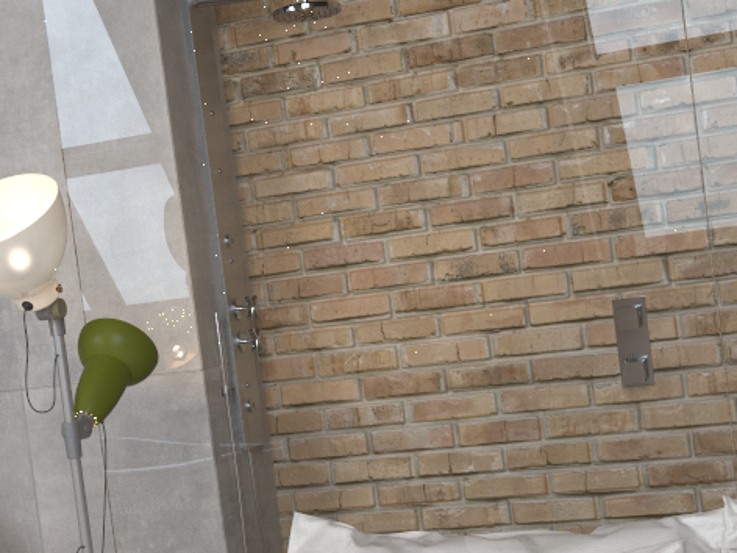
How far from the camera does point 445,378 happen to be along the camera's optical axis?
295 cm

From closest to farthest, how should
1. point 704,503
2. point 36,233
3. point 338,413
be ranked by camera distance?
point 36,233 < point 704,503 < point 338,413

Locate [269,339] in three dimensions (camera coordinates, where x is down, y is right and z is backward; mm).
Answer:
(141, -220, -3063)

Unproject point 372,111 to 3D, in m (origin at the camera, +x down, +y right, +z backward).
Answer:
(-0.35, 0.01, -2.98)

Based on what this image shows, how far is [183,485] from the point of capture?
3.13m

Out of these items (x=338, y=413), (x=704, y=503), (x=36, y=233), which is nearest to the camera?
(x=36, y=233)

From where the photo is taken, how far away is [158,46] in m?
3.12

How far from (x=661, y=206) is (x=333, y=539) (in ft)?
3.08

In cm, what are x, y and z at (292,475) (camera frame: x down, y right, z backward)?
(44, -17, -306)

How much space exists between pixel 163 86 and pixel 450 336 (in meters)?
0.86

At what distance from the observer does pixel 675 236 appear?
2804 millimetres

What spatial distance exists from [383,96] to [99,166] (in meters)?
0.69

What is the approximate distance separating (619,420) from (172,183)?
1.11 meters

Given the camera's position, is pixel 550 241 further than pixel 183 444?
No

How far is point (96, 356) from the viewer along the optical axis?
2938 millimetres

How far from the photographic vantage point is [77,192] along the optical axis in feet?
10.5

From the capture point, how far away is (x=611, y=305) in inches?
112

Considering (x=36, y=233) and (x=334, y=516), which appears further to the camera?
(x=334, y=516)

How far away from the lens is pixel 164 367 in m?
3.14

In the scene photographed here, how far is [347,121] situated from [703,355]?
0.89 meters

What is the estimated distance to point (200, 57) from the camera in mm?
3088

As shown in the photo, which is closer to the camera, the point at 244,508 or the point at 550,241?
the point at 550,241

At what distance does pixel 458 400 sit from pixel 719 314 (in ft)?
1.85
